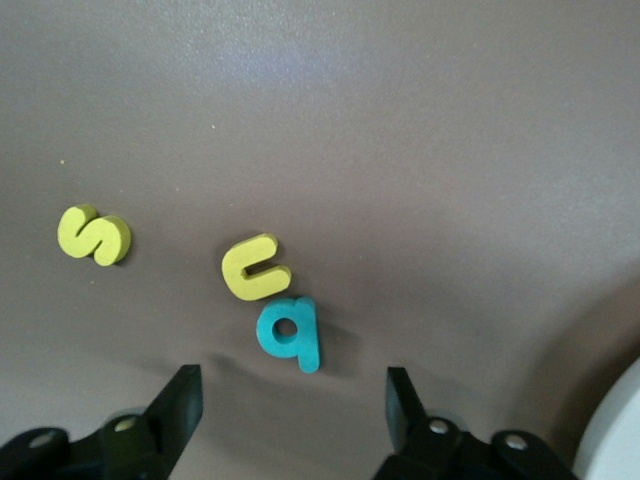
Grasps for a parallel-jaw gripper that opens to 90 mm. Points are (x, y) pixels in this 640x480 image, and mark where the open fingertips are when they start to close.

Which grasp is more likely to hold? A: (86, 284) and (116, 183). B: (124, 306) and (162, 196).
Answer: A

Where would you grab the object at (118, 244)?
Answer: [[88, 281], [112, 185]]

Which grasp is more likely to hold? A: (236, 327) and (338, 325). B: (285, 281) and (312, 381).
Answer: A

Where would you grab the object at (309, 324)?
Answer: [[217, 348], [365, 318]]

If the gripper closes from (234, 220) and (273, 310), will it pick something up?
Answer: No

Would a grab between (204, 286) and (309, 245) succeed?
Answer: Yes

